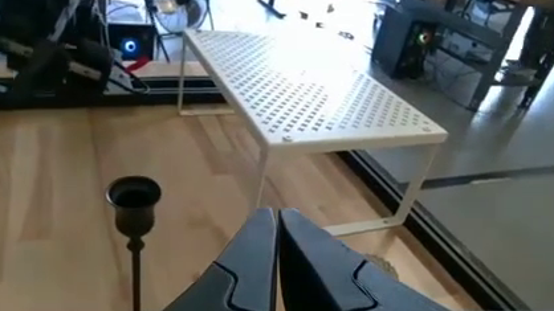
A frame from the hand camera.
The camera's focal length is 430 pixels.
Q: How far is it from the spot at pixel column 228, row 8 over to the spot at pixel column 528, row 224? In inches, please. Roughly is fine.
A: Close to 116 in.
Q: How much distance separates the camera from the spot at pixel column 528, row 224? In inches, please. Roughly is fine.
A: The spot at pixel column 528, row 224 sits about 85 in away.
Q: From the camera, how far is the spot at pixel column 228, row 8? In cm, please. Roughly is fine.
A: Around 392 cm.
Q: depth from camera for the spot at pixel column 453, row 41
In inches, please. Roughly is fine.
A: Depth: 139 in.
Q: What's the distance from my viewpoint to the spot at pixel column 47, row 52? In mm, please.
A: Its depth is about 416 mm.
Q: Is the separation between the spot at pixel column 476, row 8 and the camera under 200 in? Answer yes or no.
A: yes
